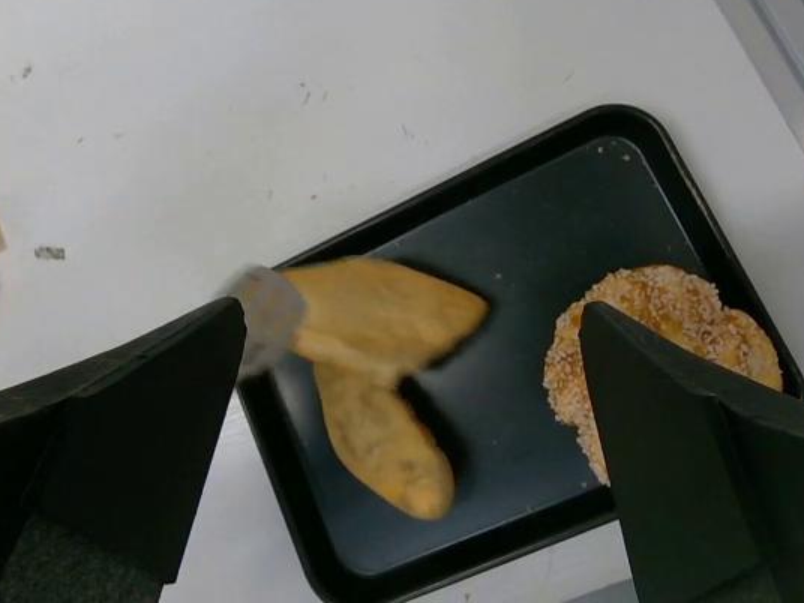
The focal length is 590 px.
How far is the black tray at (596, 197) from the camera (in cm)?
38.0
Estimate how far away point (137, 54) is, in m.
0.493
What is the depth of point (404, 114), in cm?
43.8
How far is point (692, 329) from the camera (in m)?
0.301
